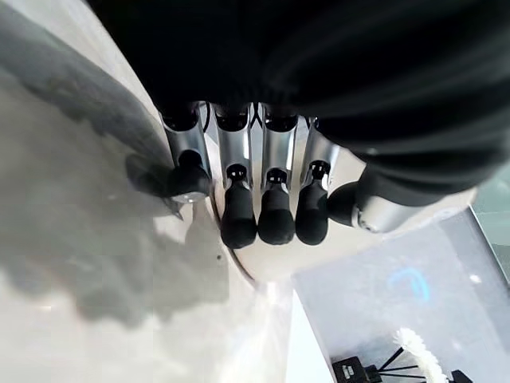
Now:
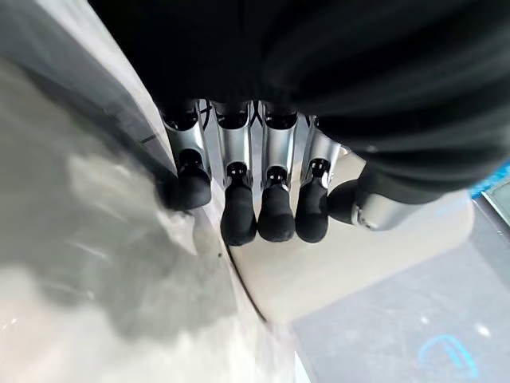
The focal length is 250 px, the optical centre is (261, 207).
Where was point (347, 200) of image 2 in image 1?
on the gripper
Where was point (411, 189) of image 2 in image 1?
on the gripper
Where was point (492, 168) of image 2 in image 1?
on the gripper
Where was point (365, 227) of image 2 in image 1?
on the gripper
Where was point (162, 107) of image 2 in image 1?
on the gripper
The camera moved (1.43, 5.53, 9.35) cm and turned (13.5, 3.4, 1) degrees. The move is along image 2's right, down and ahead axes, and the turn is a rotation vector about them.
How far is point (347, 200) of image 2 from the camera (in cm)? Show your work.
Match in image 1: it moves with the camera, so can't triangulate
Depth ≈ 11.1 cm
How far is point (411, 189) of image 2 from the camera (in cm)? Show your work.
Match in image 1: it moves with the camera, so can't triangulate
Depth ≈ 7.8 cm
